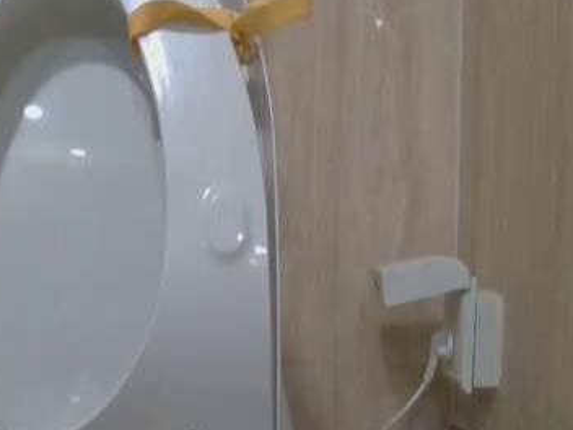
### How far is the spot at column 305, row 206 from where the picture was taken in cm? Reply in plain English.
I'd say 76.0 centimetres.

### in the picture how much farther away the spot at column 316, row 217 is than the spot at column 202, row 329
Measure in cm. Reply in plain English.
37.9 centimetres.

### what depth is the spot at column 43, row 311 at
Measure in cm. Reply in plain English.
45.2 centimetres.

### In this picture, how far from the camera is the spot at column 339, row 65 in cm? Reply in plain English.
The depth is 78.3 centimetres.

### The spot at column 373, row 139 — depth in cm? Reply in plain English.
I'd say 76.9 centimetres.

### What is the distance between the spot at column 43, row 311 and the spot at column 373, row 139, measured point to point in cm? Reply in plain English.
~48.5 centimetres

